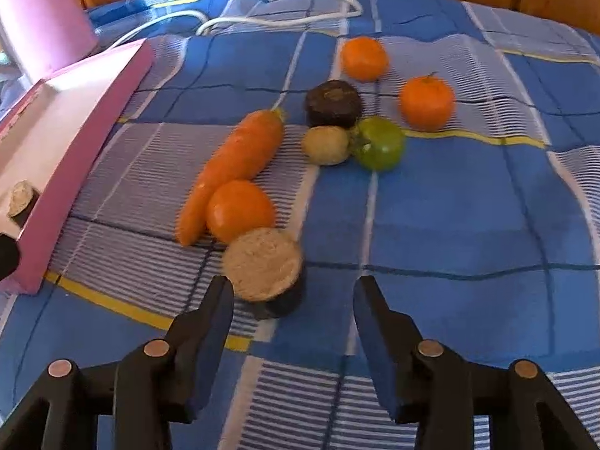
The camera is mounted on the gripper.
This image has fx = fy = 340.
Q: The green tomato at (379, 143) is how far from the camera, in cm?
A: Estimated at 17.5 cm.
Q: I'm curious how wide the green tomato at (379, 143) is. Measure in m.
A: Roughly 0.030 m.
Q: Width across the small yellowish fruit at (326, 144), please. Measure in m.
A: It's about 0.029 m across.
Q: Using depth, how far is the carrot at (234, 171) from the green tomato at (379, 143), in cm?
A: Around 8.0 cm, point to point.
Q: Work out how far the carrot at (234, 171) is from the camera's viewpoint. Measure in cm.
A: It's about 18.4 cm away.
